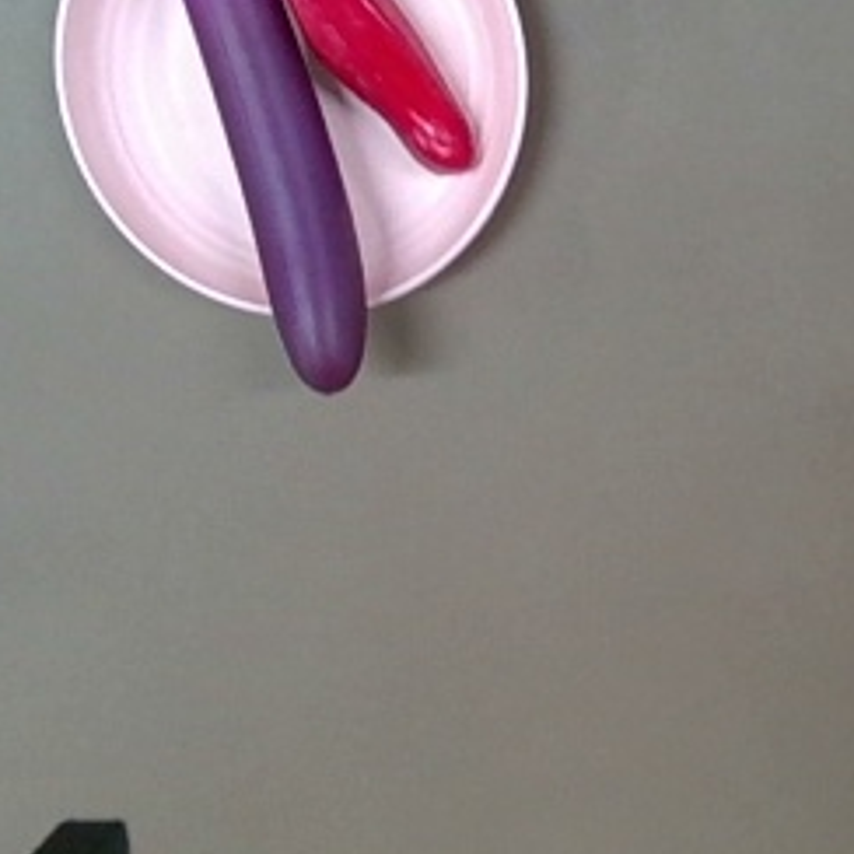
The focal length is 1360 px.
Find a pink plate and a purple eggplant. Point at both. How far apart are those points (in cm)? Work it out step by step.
Pink plate: at (127, 61), depth ≈ 57.2 cm
Purple eggplant: at (250, 50), depth ≈ 52.1 cm
Offset across the image ≈ 6.6 cm
Depth offset = 57.2 - 52.1 = 5.1 cm
Total distance = sqrt(offset across the image^2 + depth offset^2) = sqrt(6.6^2 + 5.1^2) = 8.3 cm
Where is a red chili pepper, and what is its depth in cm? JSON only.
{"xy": [344, 8], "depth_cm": 52.6}
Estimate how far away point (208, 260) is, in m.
0.584
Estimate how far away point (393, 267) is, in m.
0.579
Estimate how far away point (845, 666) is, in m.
0.631
